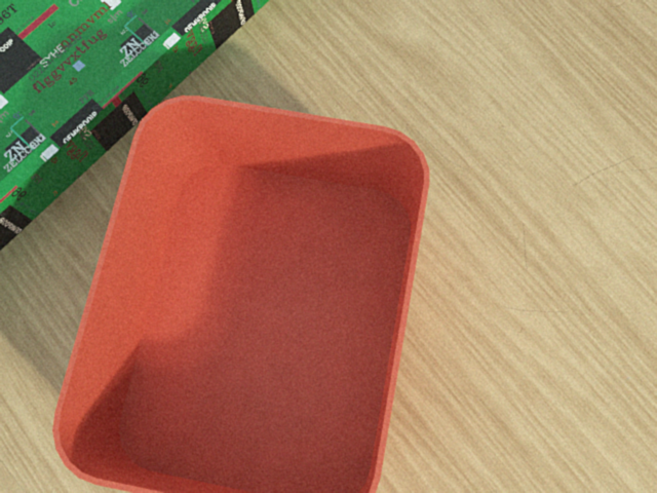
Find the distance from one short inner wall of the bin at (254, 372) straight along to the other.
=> 15.2 centimeters
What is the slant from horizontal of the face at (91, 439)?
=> 90°
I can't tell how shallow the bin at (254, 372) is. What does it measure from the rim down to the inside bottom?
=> 7.0 centimeters
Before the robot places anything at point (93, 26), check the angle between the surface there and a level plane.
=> 0°
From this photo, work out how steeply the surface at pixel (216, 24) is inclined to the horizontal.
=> 90°
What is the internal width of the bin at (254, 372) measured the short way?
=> 11.8 centimeters
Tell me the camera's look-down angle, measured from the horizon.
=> 74°
